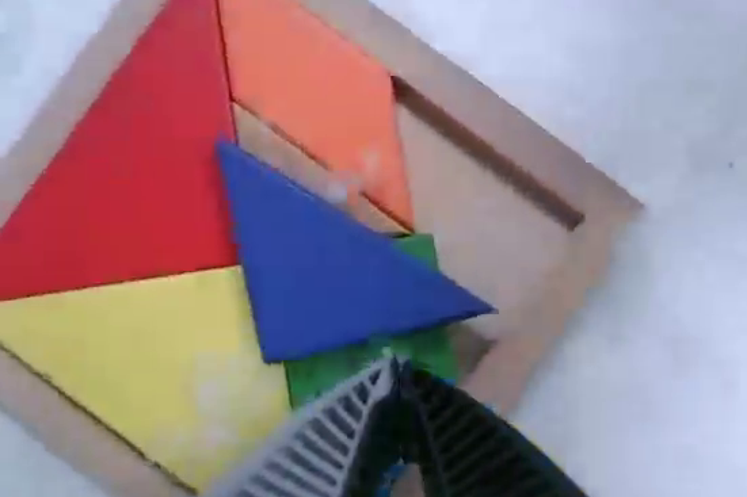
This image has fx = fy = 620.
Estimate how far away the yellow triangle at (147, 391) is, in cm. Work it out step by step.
Actual size ≈ 3.9 cm
Endpoints: (131, 282), (160, 469)
Size in the image = sqrt((160 - 131)^2 + (469 - 282)^2) = 189 px
Distance = focal length * actual size / size in the image = 620 * 3.9 / 189 = 12.8 cm
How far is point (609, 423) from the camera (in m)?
0.132
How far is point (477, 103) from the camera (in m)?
0.126
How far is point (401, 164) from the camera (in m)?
0.126
